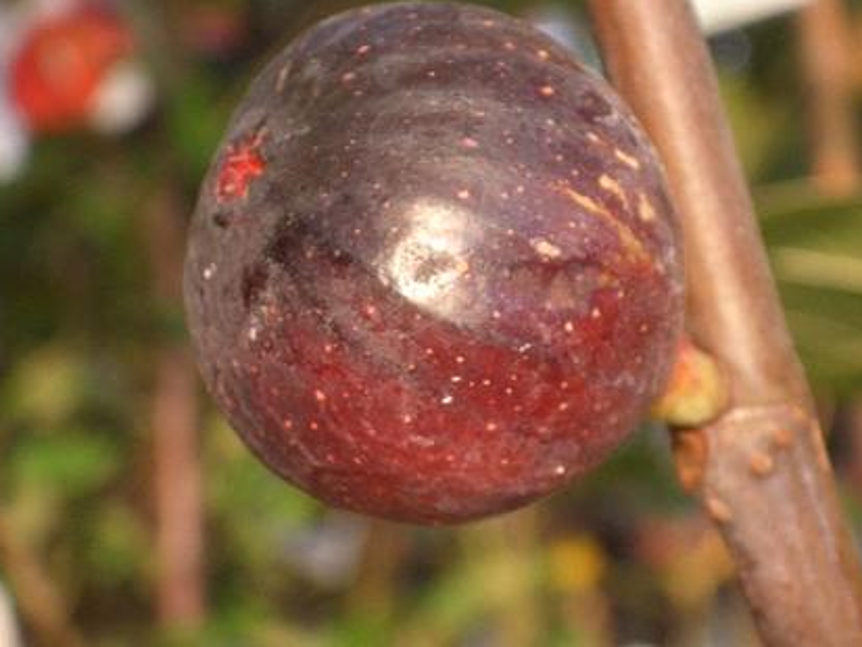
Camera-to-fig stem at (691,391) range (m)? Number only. 0.225
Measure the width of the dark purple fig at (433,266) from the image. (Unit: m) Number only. 0.042
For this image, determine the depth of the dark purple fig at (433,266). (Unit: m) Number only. 0.212
